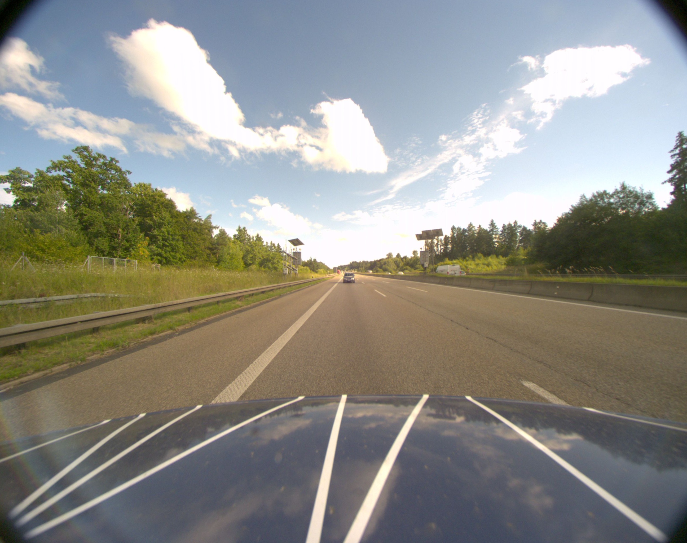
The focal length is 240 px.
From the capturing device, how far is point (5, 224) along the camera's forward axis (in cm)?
1785

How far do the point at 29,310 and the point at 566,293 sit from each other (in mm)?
20593

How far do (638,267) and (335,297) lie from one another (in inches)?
1464

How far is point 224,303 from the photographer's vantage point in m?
12.3

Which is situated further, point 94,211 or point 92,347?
point 94,211

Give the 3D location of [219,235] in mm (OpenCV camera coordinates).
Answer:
(-40933, -12606, 78890)

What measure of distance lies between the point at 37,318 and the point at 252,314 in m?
5.75

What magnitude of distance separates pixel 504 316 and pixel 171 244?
60.3 meters

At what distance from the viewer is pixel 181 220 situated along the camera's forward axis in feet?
174

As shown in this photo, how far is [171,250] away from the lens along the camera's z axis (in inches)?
1912

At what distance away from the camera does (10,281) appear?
850 cm

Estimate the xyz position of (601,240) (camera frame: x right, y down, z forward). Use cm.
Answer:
(3227, -420, 3036)

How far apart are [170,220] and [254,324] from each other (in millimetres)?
55331

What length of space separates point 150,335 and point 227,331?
186cm

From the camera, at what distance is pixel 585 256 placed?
3440 centimetres

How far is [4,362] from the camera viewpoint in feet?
13.7

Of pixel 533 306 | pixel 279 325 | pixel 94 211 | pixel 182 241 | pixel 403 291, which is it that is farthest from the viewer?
pixel 182 241

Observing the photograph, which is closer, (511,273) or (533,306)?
(533,306)

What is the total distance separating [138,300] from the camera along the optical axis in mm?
9911

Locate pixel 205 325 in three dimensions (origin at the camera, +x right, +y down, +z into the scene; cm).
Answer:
(-478, 176, 828)

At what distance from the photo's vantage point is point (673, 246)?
25.9 meters

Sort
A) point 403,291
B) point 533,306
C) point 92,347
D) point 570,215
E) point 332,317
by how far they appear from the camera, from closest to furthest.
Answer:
point 92,347 → point 332,317 → point 533,306 → point 403,291 → point 570,215

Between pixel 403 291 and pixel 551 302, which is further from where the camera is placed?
pixel 403 291
